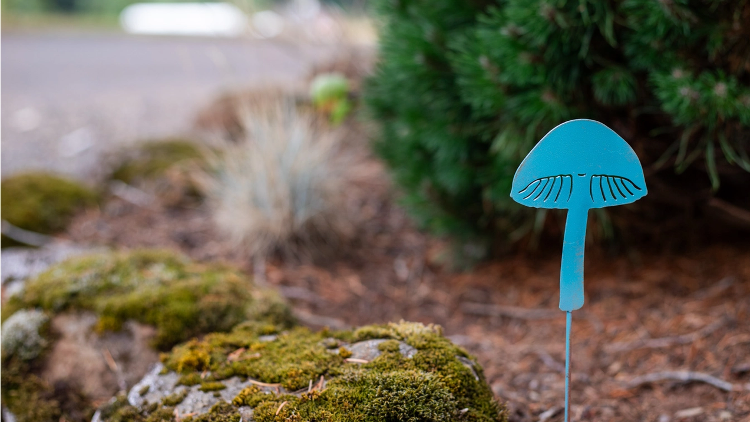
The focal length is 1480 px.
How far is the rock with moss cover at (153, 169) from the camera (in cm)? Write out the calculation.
Endpoints: (107, 166), (201, 166)
Physical size ≈ 13.6 cm
Size in pixels = 201 − 107 = 94 px
Depth = focal length × physical size / size in pixels = 1480 × 13.6 / 94 = 214.1 cm
